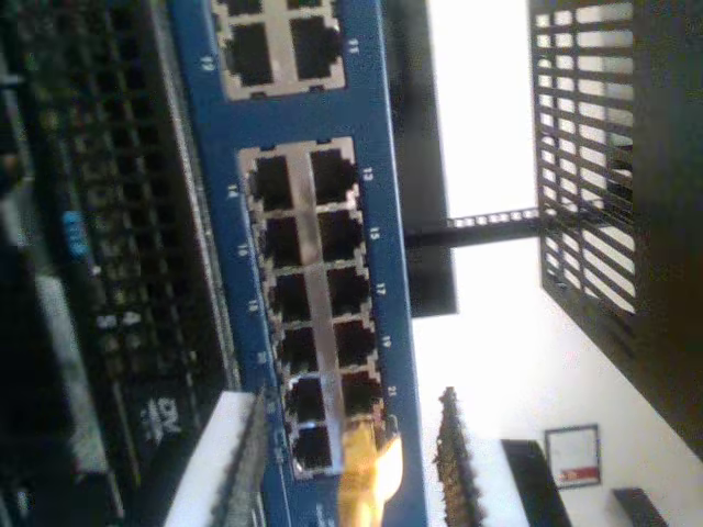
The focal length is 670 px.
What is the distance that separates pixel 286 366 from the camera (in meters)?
0.165

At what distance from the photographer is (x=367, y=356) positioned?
0.540 feet

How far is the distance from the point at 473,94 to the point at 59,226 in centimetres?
188.4

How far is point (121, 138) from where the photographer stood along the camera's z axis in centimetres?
13.7

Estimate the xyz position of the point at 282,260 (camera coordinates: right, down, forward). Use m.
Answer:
(-0.018, 0.000, 0.157)

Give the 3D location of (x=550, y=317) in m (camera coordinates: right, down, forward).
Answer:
(0.583, 0.173, 2.049)

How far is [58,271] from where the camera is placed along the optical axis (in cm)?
14.1

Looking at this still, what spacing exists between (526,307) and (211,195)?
1968mm

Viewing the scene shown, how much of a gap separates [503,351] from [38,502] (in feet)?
6.486

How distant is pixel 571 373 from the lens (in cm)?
209.0

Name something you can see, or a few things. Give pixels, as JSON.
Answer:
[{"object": "yellow-orange cable", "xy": [369, 472]}]

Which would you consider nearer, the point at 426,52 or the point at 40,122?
the point at 40,122

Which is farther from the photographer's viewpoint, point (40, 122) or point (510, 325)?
point (510, 325)

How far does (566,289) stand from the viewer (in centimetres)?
51.6

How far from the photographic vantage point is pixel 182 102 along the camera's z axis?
0.140m

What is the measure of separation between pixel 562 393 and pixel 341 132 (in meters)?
2.099

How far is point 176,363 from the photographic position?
15.1 cm
